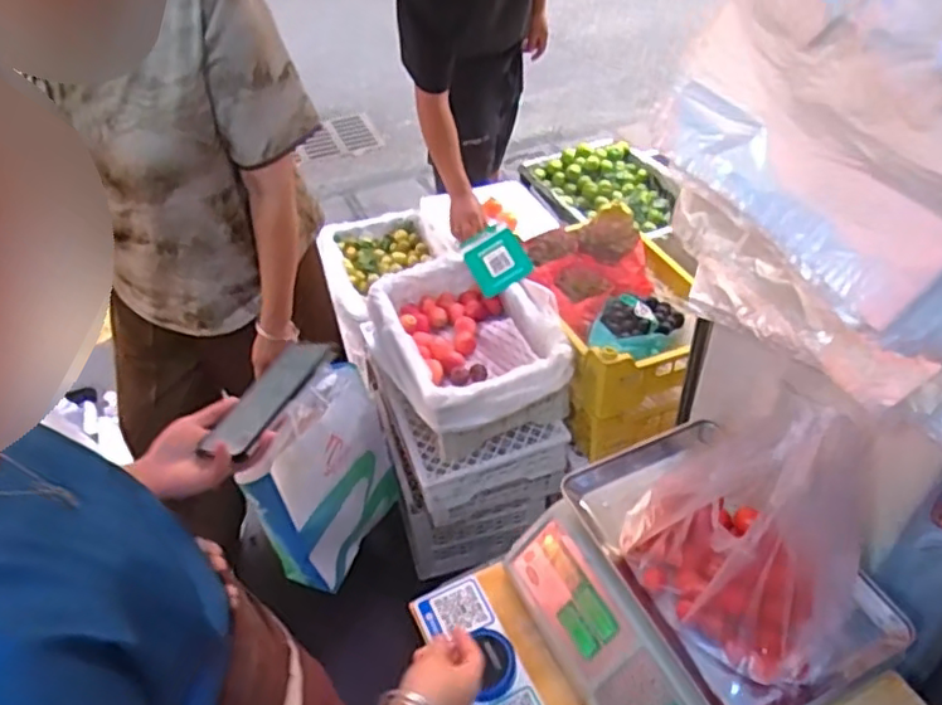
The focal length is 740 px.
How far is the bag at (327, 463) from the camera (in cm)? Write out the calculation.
Endpoints: (345, 362), (332, 593)
Actual size ≈ 43.9 cm
Apparent size = sqrt((345 - 332)^2 + (593 - 362)^2) = 231 px
Distance from the camera = focal length * actual size / apparent size = 740 * 43.9 / 231 = 140.6 cm
